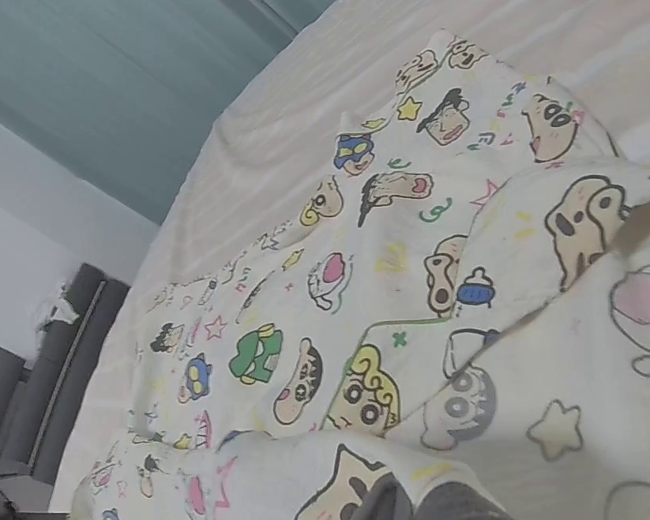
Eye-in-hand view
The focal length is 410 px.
> How do pixel x=275, y=392 and pixel x=562, y=289 compare, which is closer to the camera?
Options: pixel x=275, y=392 | pixel x=562, y=289
pixel x=562, y=289
> Tell me how far into the scene pixel x=539, y=162 sits, measured from the camera.
Options: 7.7 cm | 5.1 cm | 17.7 cm | 11.7 cm
17.7 cm
> Give the depth of pixel x=227, y=121 relative to the camera.
Options: 128.7 cm | 244.2 cm
128.7 cm
> Is it more than 11 cm from the camera to pixel x=371, y=293?
Options: Yes | No
Yes
